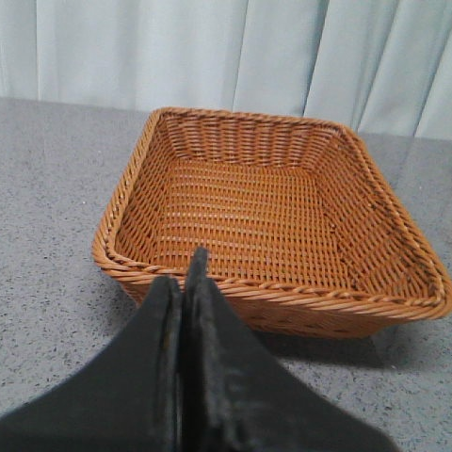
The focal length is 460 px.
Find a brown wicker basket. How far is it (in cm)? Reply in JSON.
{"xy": [264, 211], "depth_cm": 47.9}
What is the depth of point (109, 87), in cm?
74.1
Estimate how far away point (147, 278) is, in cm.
28.3
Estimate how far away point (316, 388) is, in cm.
30.6
